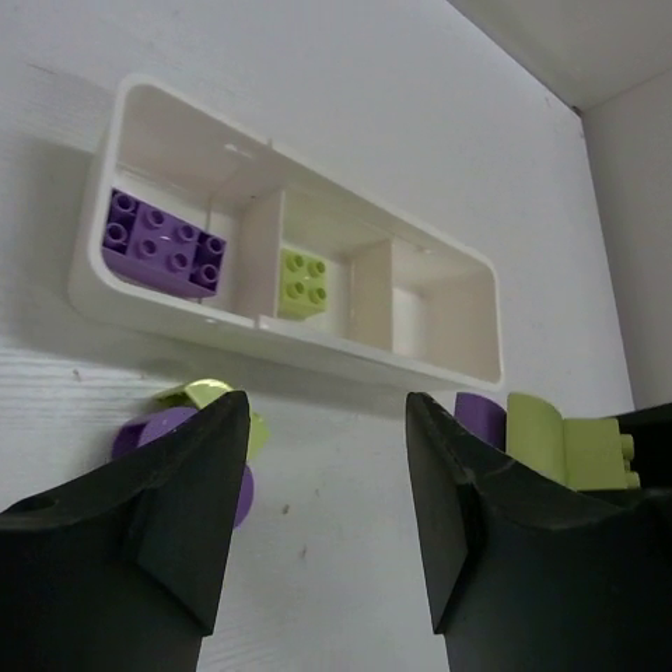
Which side of the purple brick near (149, 245) do I nudge, left or right, so it ends up farther from the middle of the image?
Right.
Where should a highlight box go to cover the purple brick near (149, 245), right or left?
Left.
